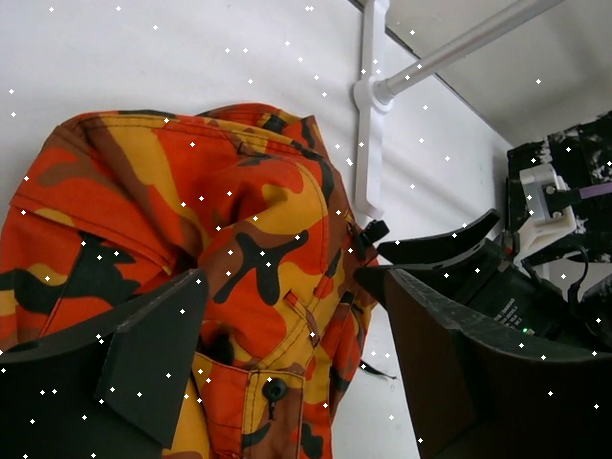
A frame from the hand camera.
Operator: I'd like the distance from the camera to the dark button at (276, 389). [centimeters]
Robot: 29.3 cm
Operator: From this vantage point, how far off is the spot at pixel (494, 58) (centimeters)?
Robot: 66.5 cm
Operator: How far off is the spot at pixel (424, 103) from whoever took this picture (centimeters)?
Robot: 63.6 cm
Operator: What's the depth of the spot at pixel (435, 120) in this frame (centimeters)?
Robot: 64.5 cm
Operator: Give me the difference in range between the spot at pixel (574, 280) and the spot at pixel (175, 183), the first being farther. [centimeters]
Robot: 51.3 cm
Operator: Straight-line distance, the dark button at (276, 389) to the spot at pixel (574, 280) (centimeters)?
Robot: 78.5 cm
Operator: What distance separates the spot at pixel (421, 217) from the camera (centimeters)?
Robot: 56.5 cm
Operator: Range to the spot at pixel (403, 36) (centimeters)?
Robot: 64.2 cm
